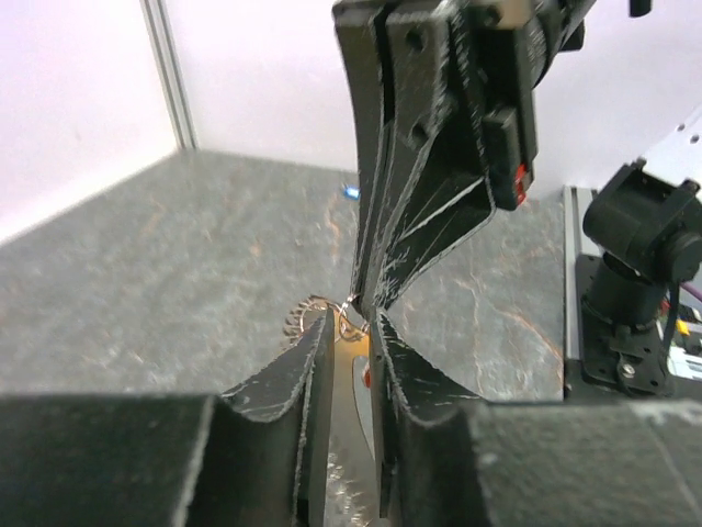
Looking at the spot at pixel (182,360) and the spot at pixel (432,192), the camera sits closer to the spot at pixel (432,192).
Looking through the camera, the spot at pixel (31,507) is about 28 millimeters away.
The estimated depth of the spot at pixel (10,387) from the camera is 377 millimeters.
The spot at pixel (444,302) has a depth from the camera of 463 millimeters.
